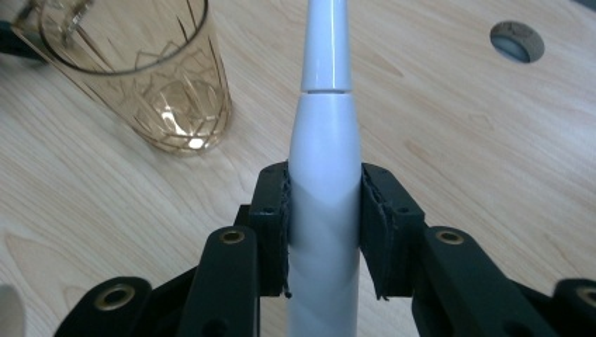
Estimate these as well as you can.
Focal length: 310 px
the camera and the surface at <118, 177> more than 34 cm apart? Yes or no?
no

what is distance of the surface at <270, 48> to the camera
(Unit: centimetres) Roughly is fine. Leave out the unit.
26

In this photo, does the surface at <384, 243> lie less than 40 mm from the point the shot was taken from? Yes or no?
no

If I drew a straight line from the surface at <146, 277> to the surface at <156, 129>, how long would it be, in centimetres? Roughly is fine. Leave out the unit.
10

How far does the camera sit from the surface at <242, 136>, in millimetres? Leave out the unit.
233

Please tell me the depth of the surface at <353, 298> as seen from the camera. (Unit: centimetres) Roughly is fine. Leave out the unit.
10

